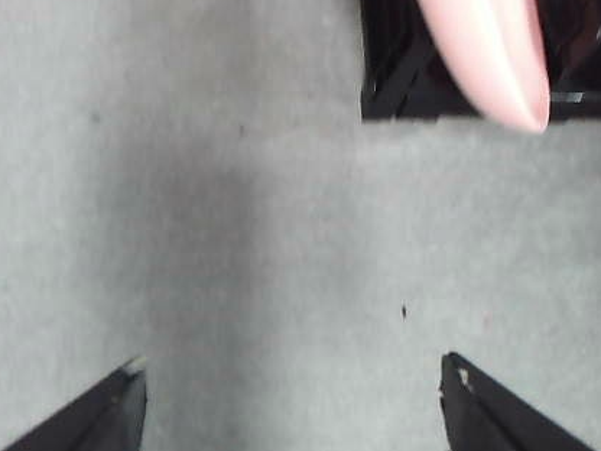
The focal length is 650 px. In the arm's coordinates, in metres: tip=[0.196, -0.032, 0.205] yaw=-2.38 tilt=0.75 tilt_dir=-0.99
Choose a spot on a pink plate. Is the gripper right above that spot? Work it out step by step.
Pink plate: at (474, 0)
Spot straight below the gripper: (231, 437)
Gap right in the picture ~ 0.073 m
Gap up in the picture ~ 0.140 m
Picture right, in the arm's axes = (cos(yaw), sin(yaw)) = (cos(-2.38), sin(-2.38)) = (-0.724, -0.690)
Picture up, in the arm's axes = (-sin(yaw), cos(yaw)) = (0.690, -0.724)
Move = gap right * picture right + gap up * picture up = 0.073 * (-0.724, -0.690) + 0.140 * (0.690, -0.724) = (0.044, -0.152) m
Target = tip + move = (0.196, -0.032) + (0.044, -0.152) = (0.240, -0.184) m
Length of the move = sqrt(0.044**2 + (-0.152)**2) = 0.158 m
Lined up (within 0.02 m)? 0.158 >= 0.02, so no
